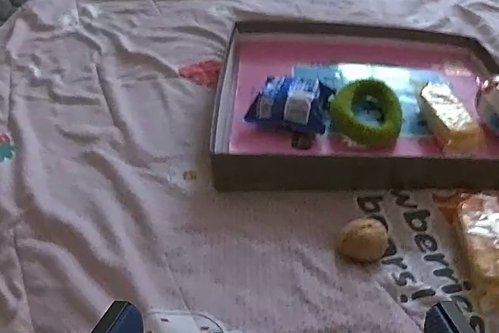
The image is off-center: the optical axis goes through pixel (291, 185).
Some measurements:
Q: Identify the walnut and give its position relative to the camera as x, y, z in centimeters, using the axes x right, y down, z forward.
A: (5.0, 2.9, 26.3)
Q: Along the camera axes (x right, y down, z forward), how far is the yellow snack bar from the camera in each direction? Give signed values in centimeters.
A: (14.5, -6.9, 33.2)
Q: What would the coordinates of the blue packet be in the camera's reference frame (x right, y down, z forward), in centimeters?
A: (-0.2, -8.2, 34.3)
